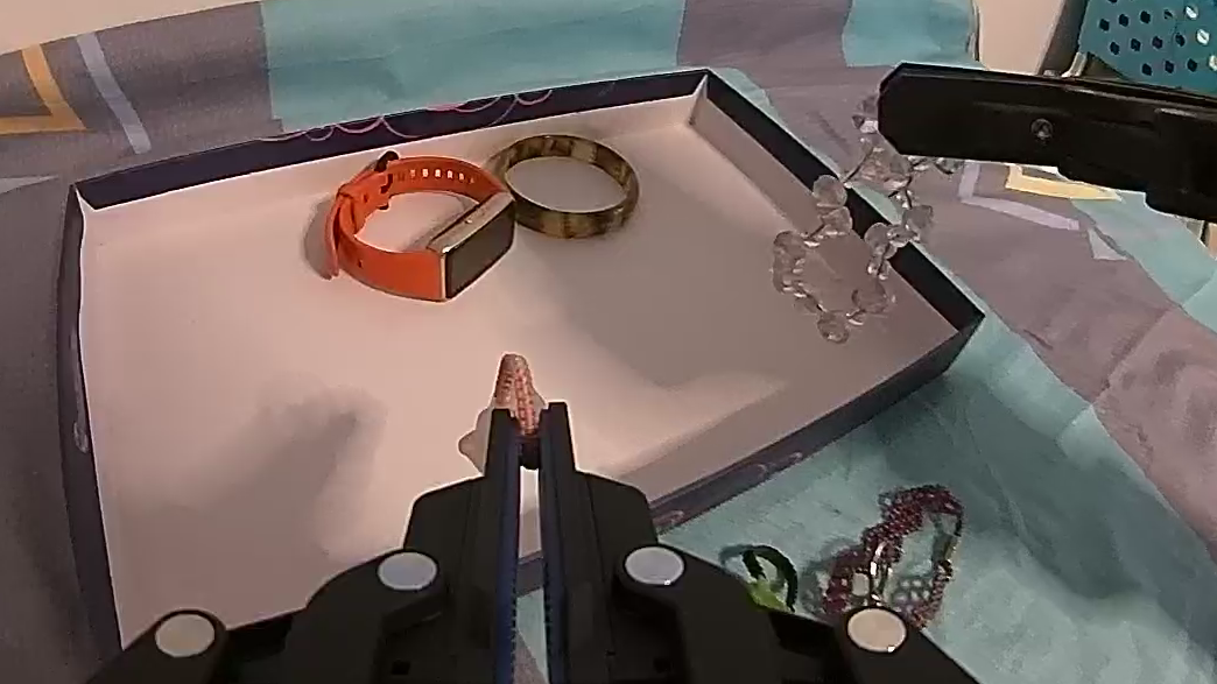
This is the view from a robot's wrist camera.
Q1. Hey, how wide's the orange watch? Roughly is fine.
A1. about 7 centimeters

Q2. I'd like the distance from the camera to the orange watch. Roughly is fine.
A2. about 25 centimeters

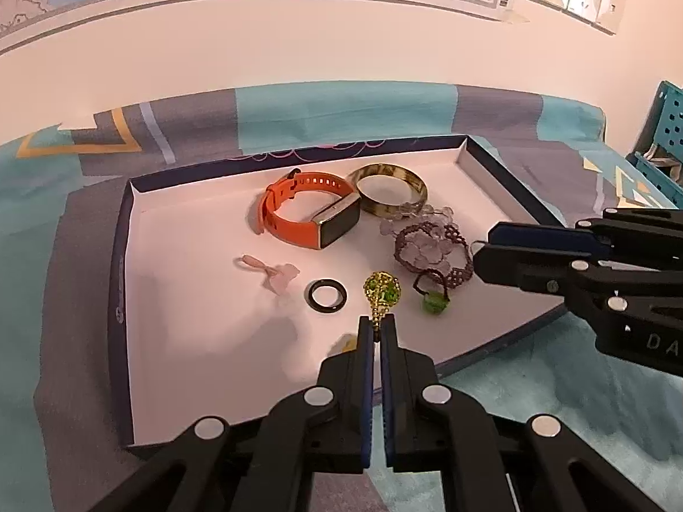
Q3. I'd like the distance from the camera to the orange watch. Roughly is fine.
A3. about 22 centimeters

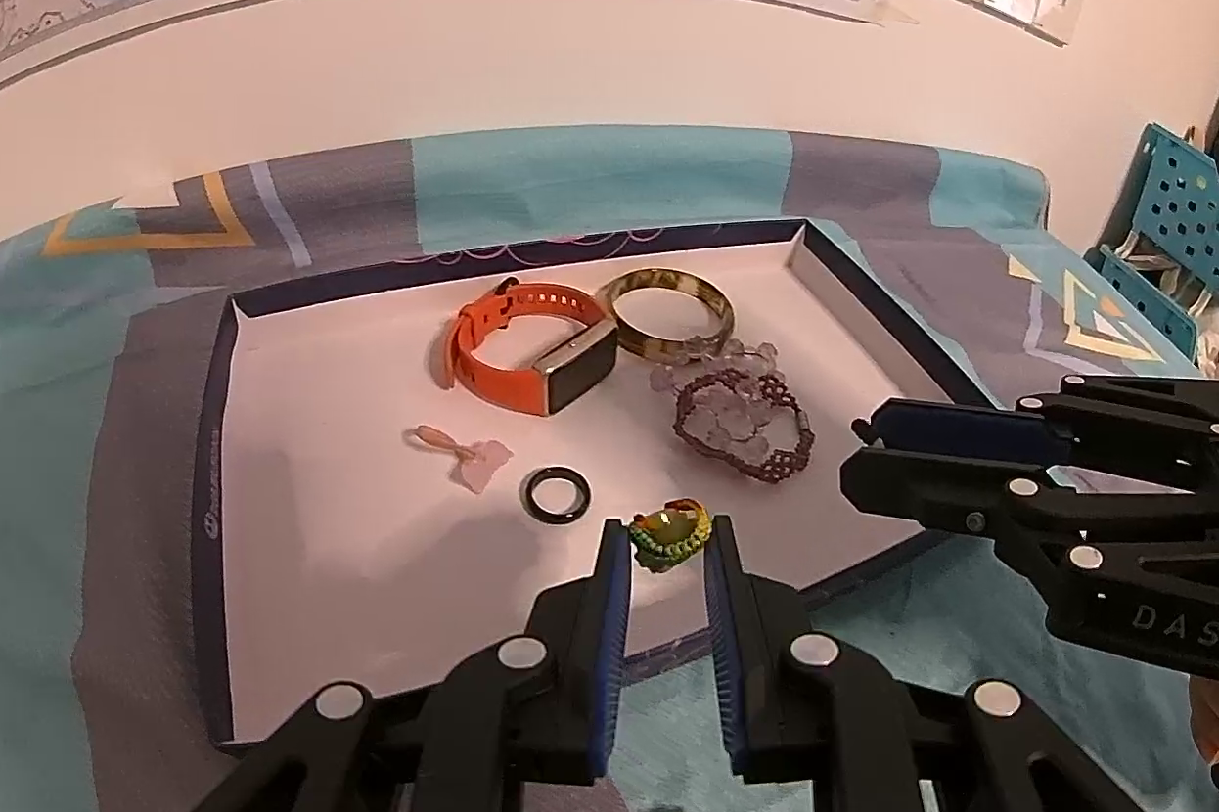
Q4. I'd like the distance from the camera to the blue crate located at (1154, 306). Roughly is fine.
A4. about 66 centimeters

